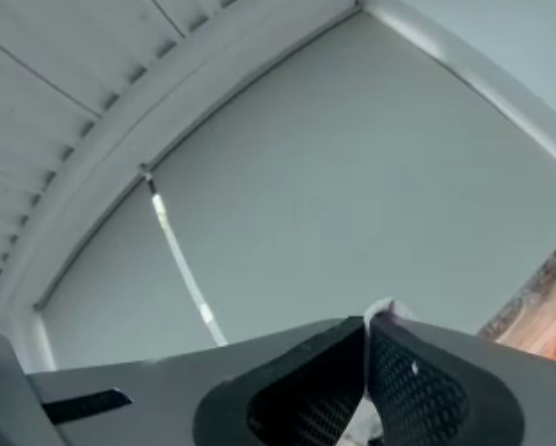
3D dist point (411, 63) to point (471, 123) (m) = 0.49
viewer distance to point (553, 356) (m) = 0.61
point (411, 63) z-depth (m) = 1.13
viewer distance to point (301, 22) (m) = 1.38
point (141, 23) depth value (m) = 1.28
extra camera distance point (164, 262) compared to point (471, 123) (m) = 0.56
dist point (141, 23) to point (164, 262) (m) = 1.29
